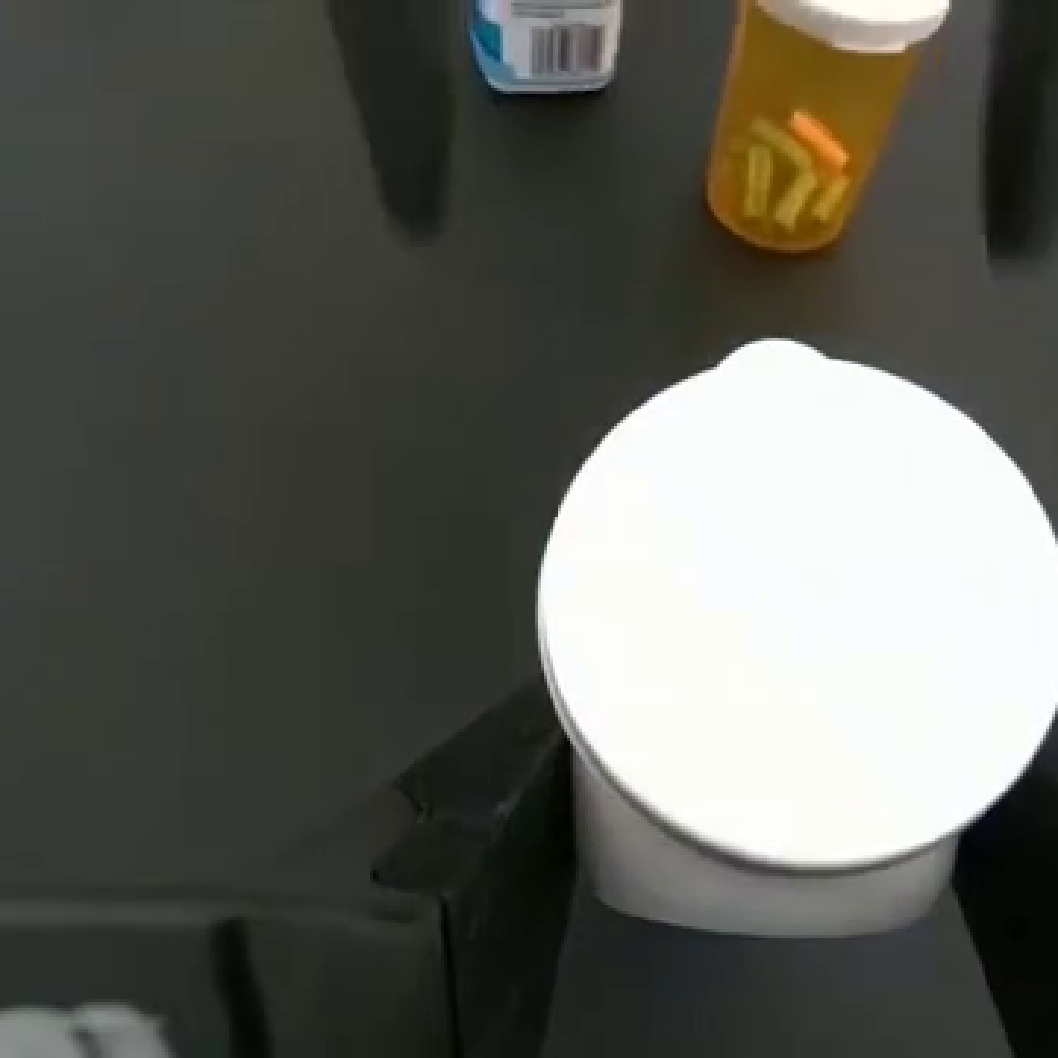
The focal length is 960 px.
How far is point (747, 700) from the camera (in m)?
0.071
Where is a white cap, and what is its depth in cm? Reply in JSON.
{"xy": [806, 636], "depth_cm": 7.3}
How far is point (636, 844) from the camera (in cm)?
8.1
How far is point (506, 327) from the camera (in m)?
0.221
